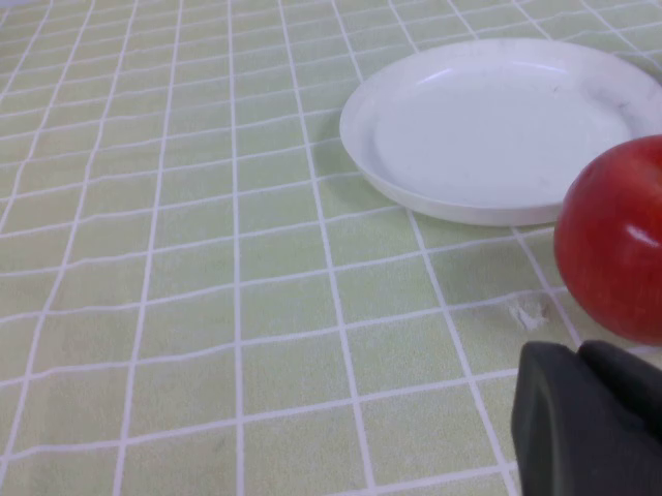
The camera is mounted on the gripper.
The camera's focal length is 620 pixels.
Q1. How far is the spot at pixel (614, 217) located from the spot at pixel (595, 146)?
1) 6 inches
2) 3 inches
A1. 1) 6 inches

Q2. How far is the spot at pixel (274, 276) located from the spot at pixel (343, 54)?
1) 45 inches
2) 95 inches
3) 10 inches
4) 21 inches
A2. 3) 10 inches

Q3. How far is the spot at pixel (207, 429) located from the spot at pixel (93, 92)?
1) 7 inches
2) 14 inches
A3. 2) 14 inches

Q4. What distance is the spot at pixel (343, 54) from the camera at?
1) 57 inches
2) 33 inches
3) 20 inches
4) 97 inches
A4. 3) 20 inches

